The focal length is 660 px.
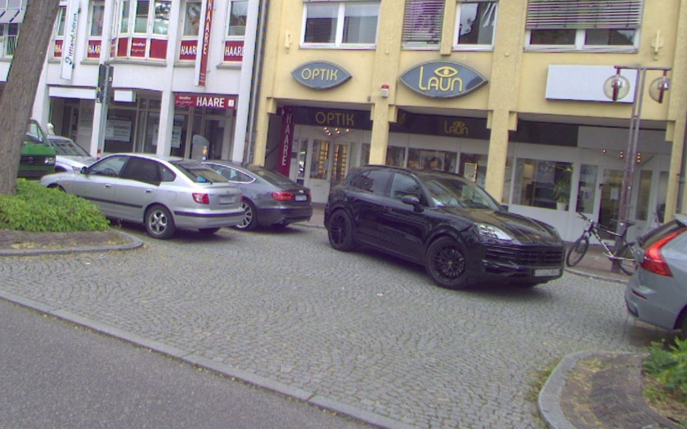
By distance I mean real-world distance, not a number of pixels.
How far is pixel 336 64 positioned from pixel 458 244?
9934 millimetres

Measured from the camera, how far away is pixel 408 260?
1121 centimetres

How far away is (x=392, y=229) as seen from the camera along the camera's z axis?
37.5 feet

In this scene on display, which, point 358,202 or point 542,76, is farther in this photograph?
point 542,76

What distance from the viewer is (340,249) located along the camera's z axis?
12649 millimetres

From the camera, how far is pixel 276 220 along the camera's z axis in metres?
13.7

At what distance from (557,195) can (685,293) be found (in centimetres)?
1163

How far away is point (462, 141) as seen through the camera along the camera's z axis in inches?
789

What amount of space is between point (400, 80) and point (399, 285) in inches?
369

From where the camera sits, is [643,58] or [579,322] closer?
[579,322]

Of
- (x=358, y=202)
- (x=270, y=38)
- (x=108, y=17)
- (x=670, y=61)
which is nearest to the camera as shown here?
(x=358, y=202)

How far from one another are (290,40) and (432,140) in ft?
17.1

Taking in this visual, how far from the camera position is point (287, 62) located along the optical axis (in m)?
19.7

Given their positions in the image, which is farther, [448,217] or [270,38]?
[270,38]

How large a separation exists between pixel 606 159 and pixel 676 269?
1152 centimetres

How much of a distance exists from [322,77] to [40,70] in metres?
10.7

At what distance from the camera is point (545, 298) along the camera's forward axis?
35.2 feet

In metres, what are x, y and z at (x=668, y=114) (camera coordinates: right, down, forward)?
(7.27, -2.19, 15.63)

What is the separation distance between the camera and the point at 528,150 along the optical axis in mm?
19266

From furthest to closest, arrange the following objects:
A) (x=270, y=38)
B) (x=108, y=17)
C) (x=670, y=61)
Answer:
(x=108, y=17)
(x=270, y=38)
(x=670, y=61)

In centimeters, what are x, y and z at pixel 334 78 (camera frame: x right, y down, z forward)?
(-29, -376, 1885)

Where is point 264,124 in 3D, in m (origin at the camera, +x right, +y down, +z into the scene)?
(-2.45, -2.63, 19.94)

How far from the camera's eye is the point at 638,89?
13.8 meters
